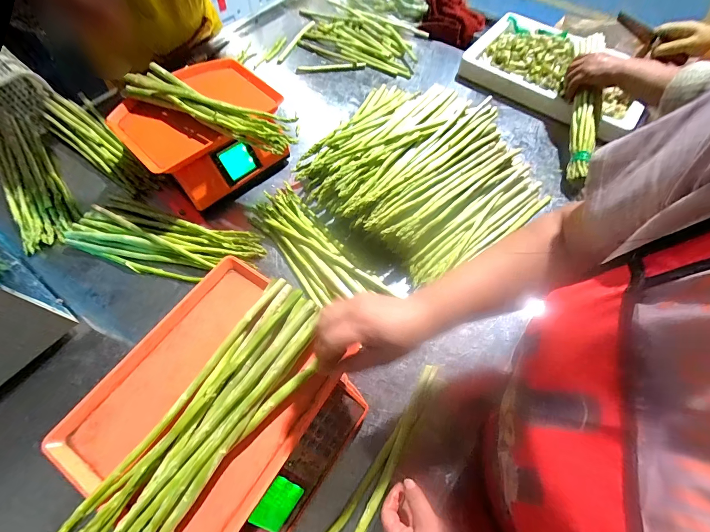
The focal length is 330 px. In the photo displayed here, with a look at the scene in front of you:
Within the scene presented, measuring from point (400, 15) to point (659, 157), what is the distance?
104.7cm

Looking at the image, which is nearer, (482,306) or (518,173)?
(482,306)

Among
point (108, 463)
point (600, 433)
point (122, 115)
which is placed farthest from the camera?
point (122, 115)

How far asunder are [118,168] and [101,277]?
0.25 m

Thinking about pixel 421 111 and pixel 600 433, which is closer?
pixel 600 433

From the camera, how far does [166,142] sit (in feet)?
1.94

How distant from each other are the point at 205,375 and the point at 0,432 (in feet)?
1.27

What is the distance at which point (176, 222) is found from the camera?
0.63m

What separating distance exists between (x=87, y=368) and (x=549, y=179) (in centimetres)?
95.8

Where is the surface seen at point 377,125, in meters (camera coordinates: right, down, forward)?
(0.049, -0.299, 0.691)

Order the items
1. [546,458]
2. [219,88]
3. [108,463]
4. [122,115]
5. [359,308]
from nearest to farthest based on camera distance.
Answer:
[546,458] < [359,308] < [108,463] < [122,115] < [219,88]

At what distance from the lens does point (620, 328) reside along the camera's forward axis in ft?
0.69

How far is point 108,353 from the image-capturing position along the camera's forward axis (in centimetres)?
53.9

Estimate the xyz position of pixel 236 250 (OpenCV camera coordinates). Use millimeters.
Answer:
(-222, -30, 608)

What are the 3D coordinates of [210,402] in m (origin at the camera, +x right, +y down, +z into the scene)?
(-0.161, 0.152, 0.362)

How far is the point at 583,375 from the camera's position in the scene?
222 mm

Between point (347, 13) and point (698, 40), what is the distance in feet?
2.98

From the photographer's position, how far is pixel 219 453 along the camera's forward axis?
0.34 m

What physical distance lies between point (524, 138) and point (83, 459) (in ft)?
3.21

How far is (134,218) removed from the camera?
0.64 metres

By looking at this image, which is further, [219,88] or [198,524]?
[219,88]

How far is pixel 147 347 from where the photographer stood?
42.0 centimetres

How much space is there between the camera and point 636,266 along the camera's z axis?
0.716ft
